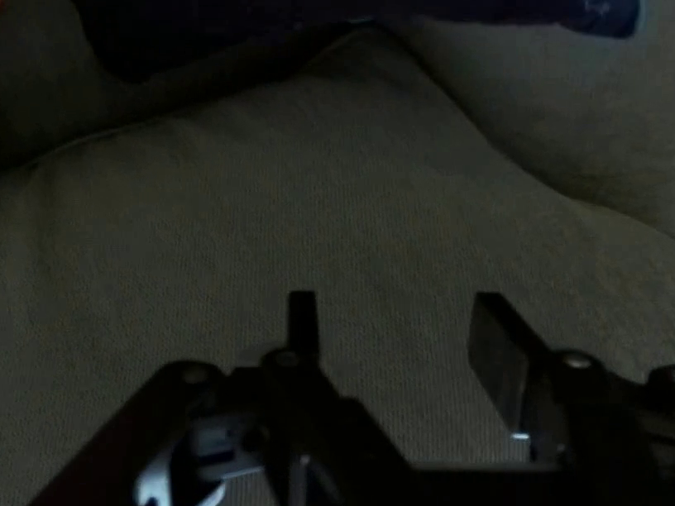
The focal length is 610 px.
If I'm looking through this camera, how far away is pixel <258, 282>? Its depth is about 426 mm.
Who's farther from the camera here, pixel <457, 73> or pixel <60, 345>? I think pixel <457, 73>.
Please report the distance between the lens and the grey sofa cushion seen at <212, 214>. Close to 455 mm.
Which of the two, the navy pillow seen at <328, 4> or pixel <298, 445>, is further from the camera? The navy pillow seen at <328, 4> is deeper.
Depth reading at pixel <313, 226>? Around 449 mm.
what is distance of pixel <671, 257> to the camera 472 mm or so.
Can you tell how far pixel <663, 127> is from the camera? Maybe 512 mm.
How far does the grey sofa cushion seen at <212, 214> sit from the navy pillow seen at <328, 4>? It's about 169 mm.
